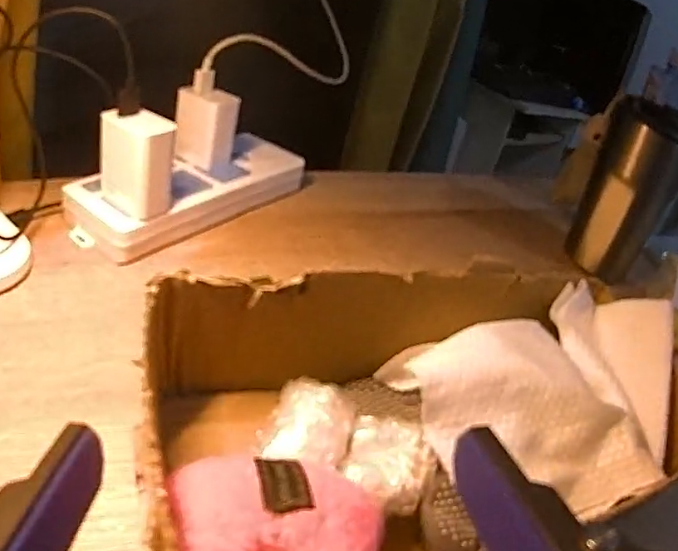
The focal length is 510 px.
Okay, the spot at pixel (14,343) versus the spot at pixel (41,212): which one's closer to the camera? -> The spot at pixel (14,343).
I want to know how far the pink plush near (277,529) is from the camera. Round it. -> 14 cm.
